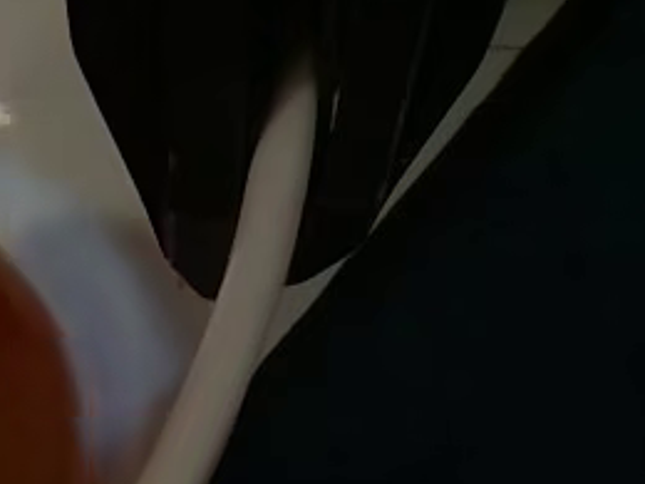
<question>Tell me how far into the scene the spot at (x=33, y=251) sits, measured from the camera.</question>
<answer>0.134 m</answer>
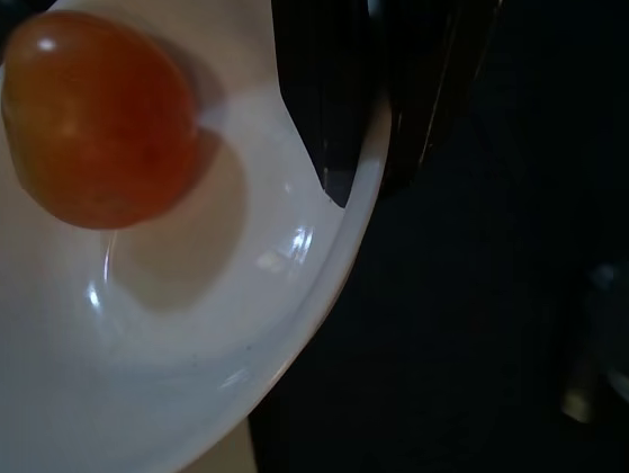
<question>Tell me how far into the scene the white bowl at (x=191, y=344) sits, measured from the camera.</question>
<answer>0.135 m</answer>
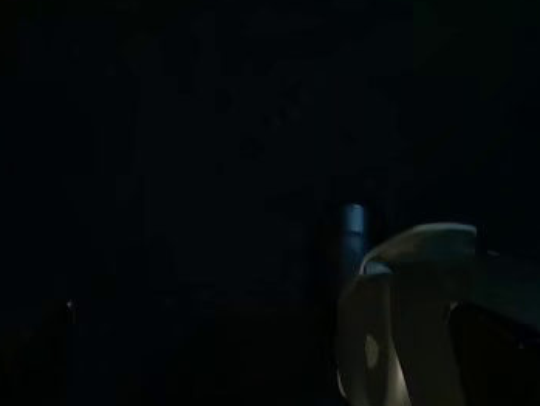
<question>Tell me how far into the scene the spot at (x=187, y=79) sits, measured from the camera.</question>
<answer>0.628 m</answer>
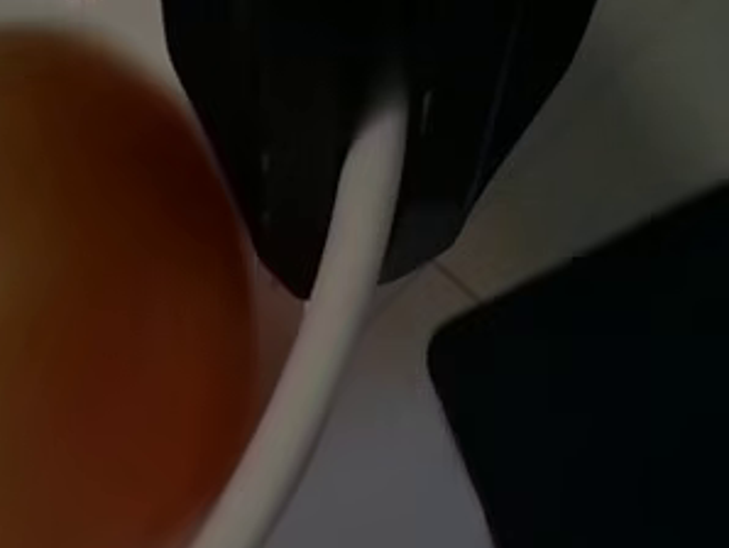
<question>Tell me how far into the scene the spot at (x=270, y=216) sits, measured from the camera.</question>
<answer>0.078 m</answer>
